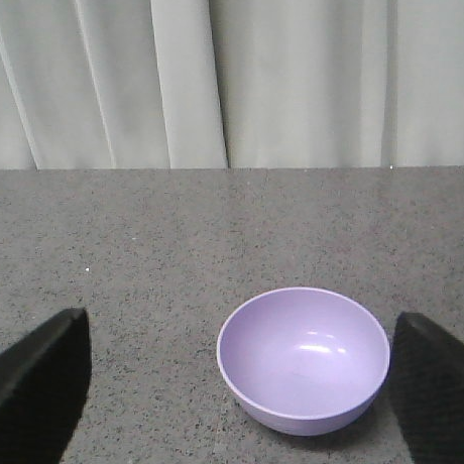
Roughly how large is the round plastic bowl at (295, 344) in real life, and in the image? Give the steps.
Real size ≈ 13.2 cm
Edge pixels: (260, 294), (351, 422)
Size in pixels = sqrt((351 - 260)^2 + (422 - 294)^2) = 157 px
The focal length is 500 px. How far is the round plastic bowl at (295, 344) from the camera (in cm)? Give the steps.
Distance = focal length * real size / size in pixels = 500 * 13.2 / 157 = 42.0 cm
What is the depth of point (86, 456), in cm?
39.3
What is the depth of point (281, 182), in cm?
75.1
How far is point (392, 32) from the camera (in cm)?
68.6
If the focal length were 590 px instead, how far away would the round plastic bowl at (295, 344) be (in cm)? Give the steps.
Distance = focal length * real size / size in pixels = 590 * 13.2 / 157 = 49.6 cm
